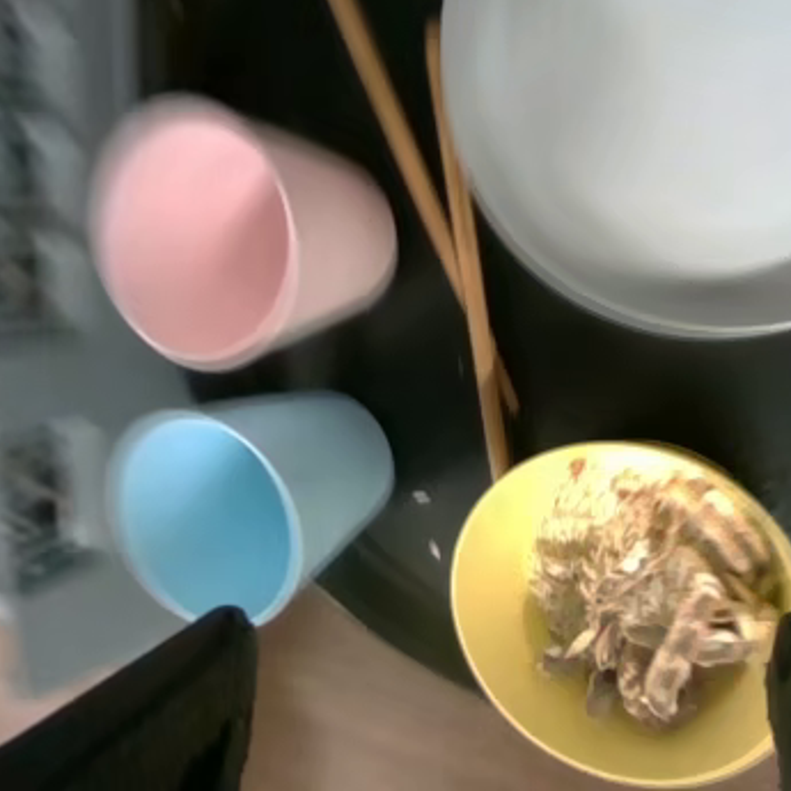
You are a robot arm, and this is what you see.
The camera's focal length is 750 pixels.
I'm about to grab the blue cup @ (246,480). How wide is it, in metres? Looks like 0.100 metres.
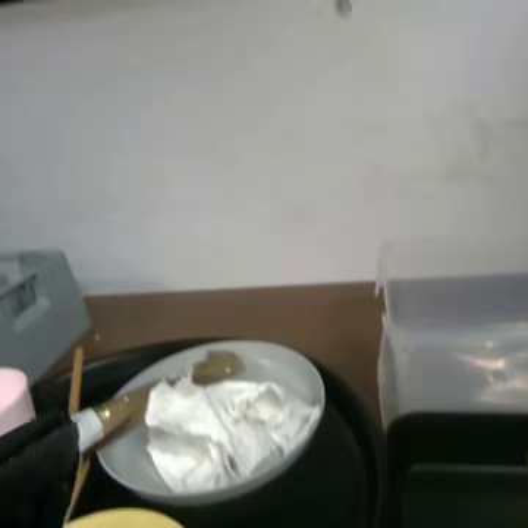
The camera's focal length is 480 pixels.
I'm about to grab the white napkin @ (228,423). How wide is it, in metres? Looks like 0.073 metres.
